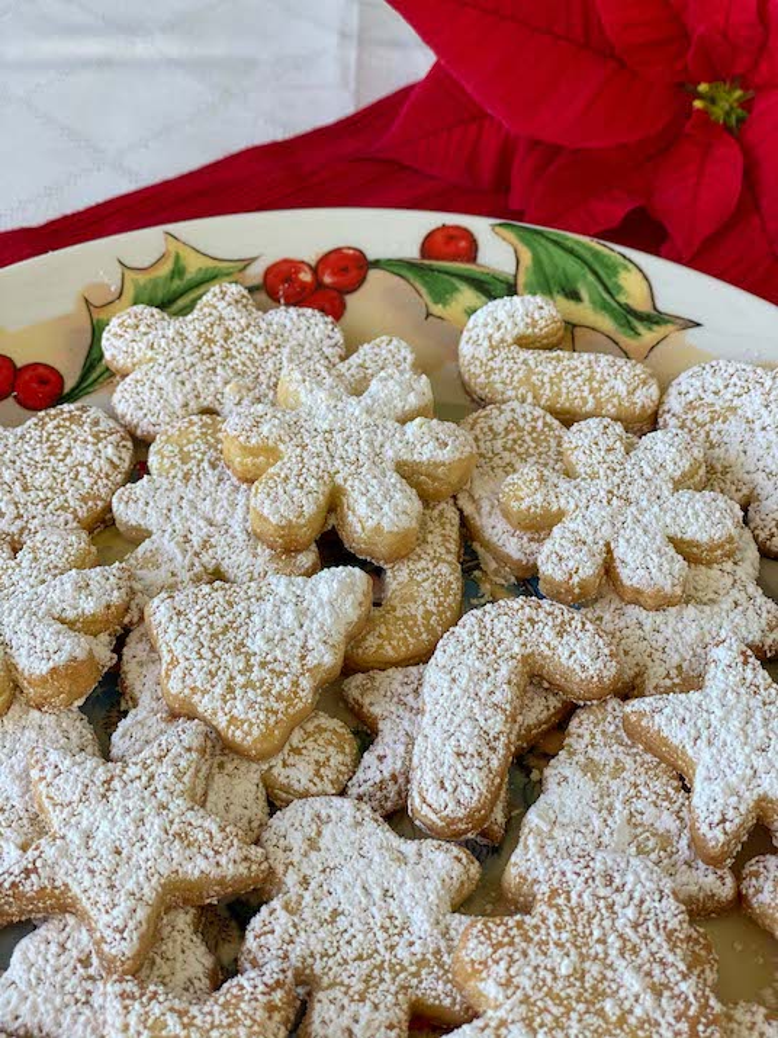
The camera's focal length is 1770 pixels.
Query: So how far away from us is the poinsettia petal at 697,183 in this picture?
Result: 57.3 centimetres
